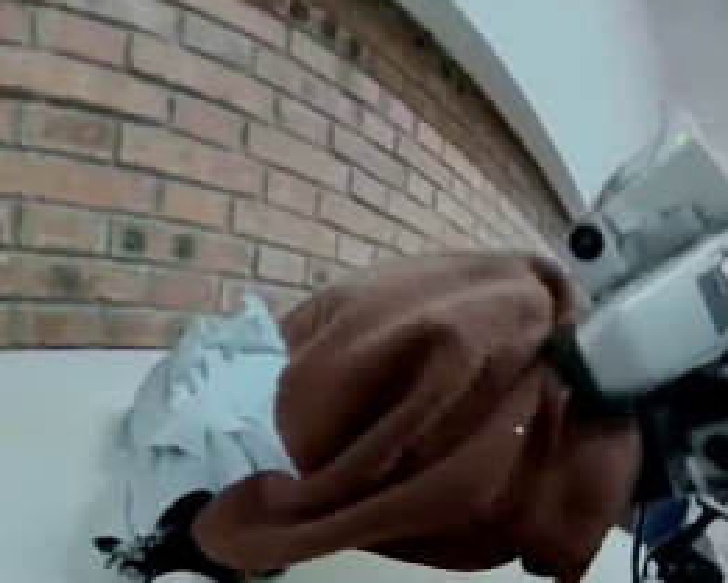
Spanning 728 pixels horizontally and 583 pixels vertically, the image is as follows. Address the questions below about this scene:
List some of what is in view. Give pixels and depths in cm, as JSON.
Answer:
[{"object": "brick wall", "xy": [32, 135], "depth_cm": 41.7}]

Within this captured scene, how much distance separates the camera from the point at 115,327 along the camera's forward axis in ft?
1.720

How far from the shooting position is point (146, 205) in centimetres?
54.6

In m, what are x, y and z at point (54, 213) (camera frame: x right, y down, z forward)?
(-0.354, -0.123, 0.445)

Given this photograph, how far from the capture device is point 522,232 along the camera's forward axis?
65.07 inches

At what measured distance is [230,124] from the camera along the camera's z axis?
0.643m

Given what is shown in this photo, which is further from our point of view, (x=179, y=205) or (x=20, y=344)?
(x=179, y=205)

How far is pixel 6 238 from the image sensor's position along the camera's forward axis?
400 mm

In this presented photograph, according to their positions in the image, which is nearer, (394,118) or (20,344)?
(20,344)

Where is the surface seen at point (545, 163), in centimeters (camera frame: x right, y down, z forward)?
(60.1, -43.8, 153.3)

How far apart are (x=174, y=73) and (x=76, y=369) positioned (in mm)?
423

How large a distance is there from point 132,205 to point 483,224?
3.475ft

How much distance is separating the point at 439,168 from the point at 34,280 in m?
0.933

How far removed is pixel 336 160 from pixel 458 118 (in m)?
0.481

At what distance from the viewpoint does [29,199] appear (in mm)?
419

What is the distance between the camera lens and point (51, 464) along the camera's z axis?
20.9cm

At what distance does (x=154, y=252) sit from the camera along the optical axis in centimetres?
56.3

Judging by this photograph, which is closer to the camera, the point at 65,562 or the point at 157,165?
the point at 65,562
